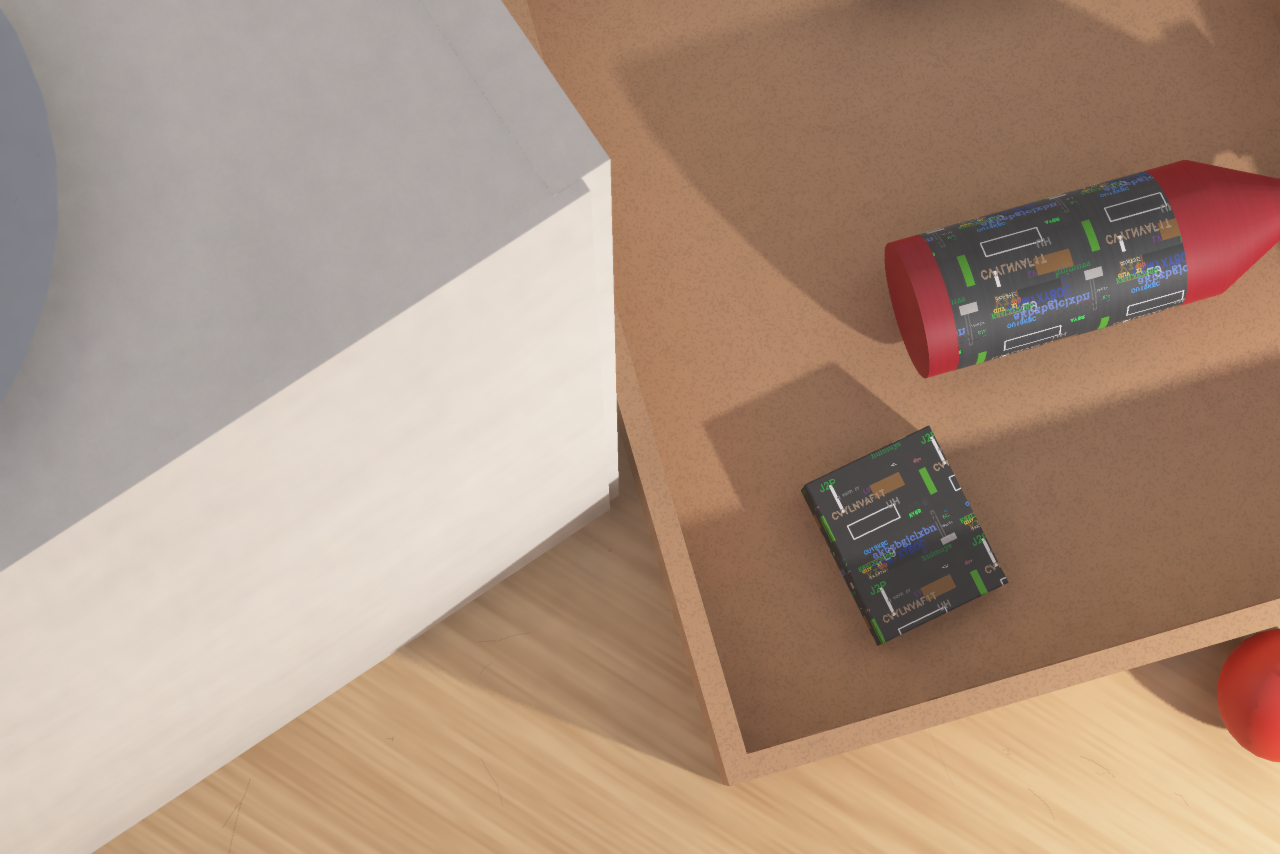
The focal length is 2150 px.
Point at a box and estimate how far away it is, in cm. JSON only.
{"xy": [903, 535], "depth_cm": 105.2}
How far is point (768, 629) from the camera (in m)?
1.071
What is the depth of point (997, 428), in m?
1.087
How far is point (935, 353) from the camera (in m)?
1.036
